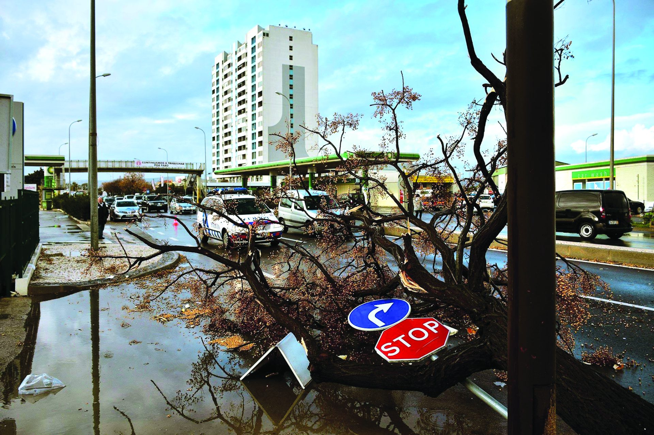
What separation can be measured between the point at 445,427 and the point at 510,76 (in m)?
2.72

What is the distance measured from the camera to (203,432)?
3.56 meters

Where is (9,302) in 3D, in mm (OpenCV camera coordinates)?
(-5335, 1426, 7758)

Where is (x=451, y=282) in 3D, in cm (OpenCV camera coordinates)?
(121, 63, 448)

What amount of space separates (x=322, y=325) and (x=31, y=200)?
11.7m

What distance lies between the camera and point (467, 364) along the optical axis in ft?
11.3

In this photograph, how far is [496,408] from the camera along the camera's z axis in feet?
10.9

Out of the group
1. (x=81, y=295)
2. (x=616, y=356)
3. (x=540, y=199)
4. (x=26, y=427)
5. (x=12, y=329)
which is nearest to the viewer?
(x=540, y=199)

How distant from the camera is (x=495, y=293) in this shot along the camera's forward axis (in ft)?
21.6

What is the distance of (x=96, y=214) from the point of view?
13.7 metres

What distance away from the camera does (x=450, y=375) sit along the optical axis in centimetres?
344

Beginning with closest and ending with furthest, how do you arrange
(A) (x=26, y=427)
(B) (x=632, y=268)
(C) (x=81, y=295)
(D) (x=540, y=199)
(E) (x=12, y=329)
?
(D) (x=540, y=199) → (A) (x=26, y=427) → (E) (x=12, y=329) → (C) (x=81, y=295) → (B) (x=632, y=268)

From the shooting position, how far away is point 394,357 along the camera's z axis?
3.64 metres

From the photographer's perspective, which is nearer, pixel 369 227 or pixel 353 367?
pixel 353 367

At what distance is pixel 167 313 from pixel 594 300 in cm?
685

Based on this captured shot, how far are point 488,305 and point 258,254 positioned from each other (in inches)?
103

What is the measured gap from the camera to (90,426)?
12.0 ft

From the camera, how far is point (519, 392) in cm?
220

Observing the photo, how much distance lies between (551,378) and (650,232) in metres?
22.1

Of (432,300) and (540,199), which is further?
(432,300)

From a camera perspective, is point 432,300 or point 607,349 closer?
point 432,300

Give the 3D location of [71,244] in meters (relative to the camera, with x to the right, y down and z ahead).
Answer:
(-8.78, 0.92, 15.84)

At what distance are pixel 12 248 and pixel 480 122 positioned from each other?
8.45 metres
